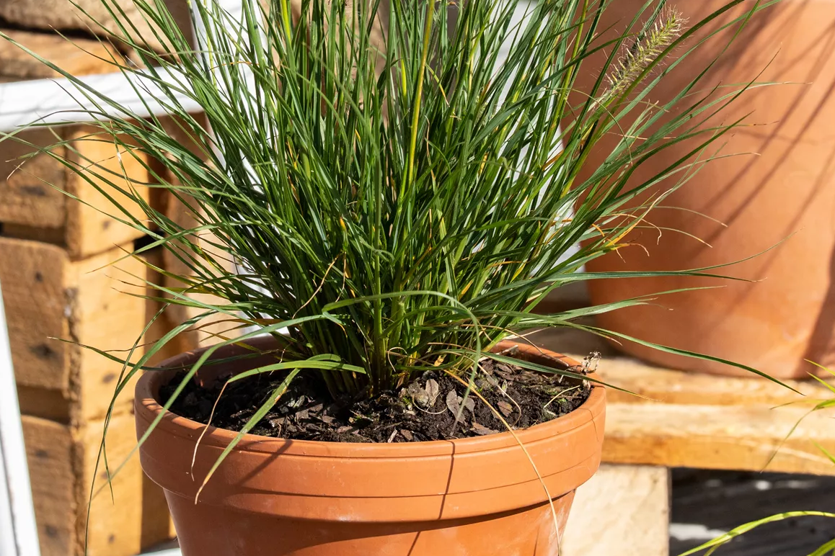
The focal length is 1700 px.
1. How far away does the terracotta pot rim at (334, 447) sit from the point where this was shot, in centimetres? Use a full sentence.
The estimated depth of the terracotta pot rim at (334, 447) from the camera is 76.0 centimetres.
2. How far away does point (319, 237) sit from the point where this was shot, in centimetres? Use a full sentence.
The estimated depth of point (319, 237) from the camera is 80.2 centimetres.
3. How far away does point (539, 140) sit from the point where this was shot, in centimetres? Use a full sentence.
The estimated depth of point (539, 140) from the camera is 84.3 centimetres.
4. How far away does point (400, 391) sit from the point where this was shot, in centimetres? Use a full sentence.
The estimated depth of point (400, 391) from the camera is 82.4 centimetres.
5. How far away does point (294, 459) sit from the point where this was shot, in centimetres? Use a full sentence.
The estimated depth of point (294, 459) from the camera is 76.0 centimetres.
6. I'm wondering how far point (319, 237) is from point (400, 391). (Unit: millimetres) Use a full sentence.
distance from point (400, 391) to point (319, 237) is roughly 88 millimetres
